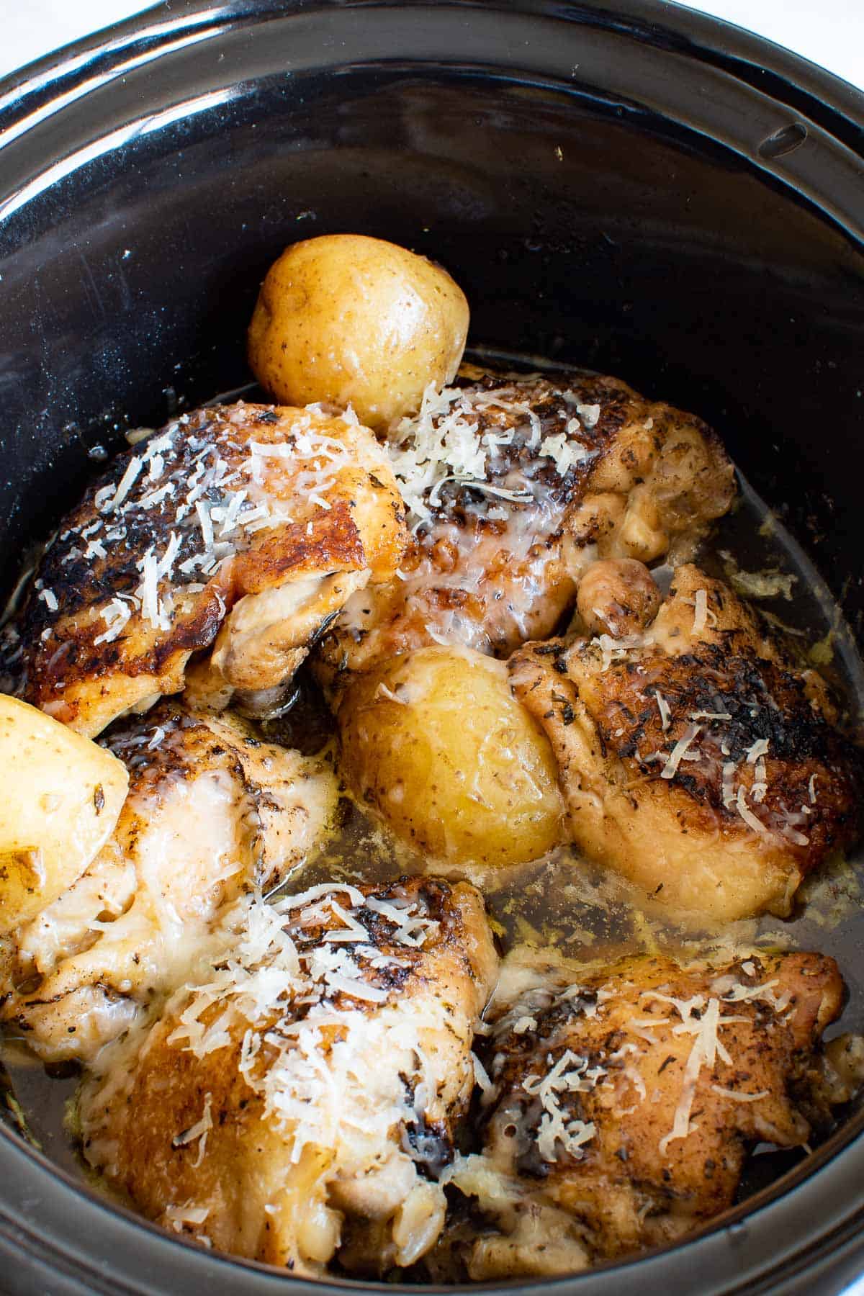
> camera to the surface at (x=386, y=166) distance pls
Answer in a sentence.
It's 47.5 cm away.
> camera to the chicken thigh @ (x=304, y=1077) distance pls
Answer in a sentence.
It's 35.6 cm away.
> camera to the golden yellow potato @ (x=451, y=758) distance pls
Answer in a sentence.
It's 42.0 cm away.
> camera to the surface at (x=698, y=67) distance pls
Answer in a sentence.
It's 44.1 cm away.
